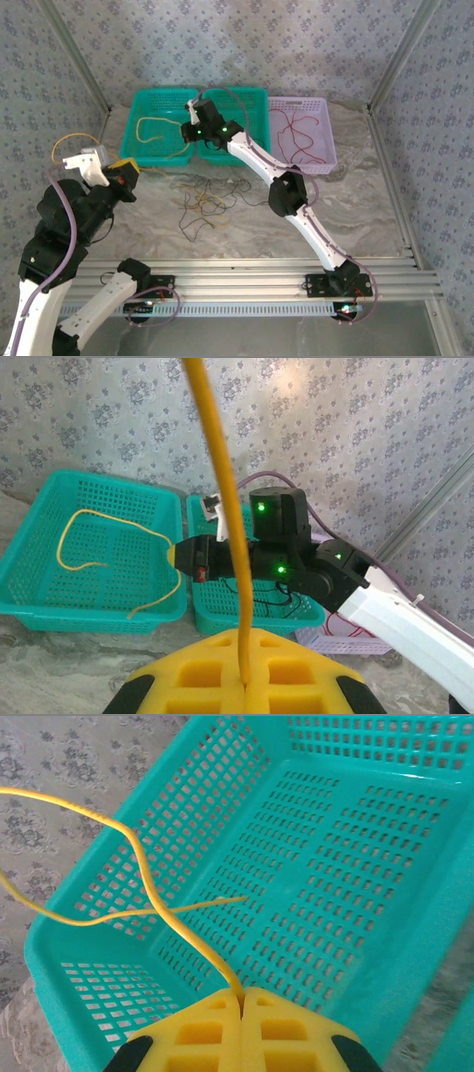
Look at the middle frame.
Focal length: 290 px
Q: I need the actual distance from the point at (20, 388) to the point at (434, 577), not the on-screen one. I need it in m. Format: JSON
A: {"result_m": 1.131}
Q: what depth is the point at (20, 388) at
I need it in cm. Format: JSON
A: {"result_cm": 52.2}
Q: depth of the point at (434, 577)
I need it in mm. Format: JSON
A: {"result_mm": 886}
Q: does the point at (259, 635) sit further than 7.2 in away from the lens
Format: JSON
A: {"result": false}
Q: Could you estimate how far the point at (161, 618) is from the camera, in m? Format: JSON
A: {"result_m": 0.429}
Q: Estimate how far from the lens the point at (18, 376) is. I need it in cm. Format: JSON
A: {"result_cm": 51.0}
